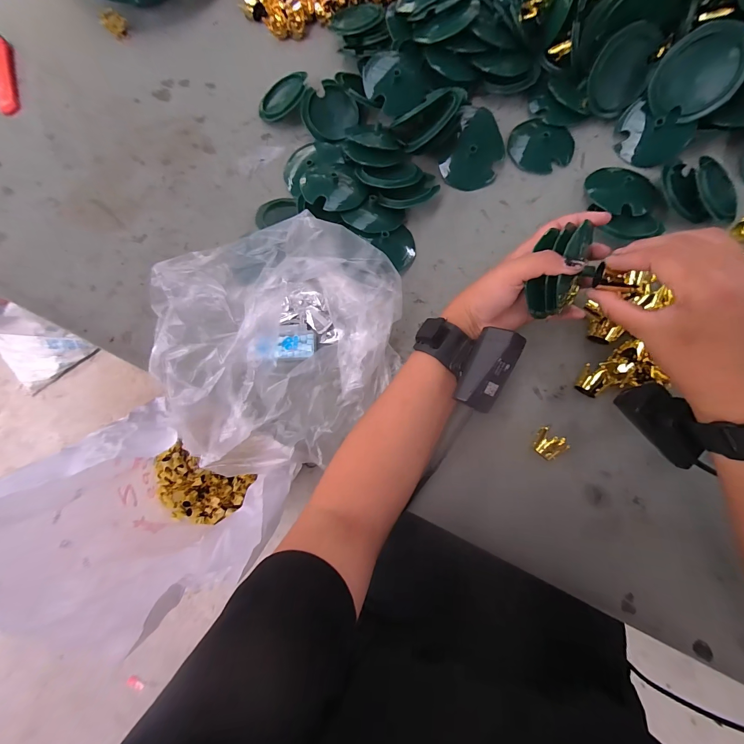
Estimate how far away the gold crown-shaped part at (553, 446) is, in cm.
30.7
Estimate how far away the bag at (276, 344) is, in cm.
29.8
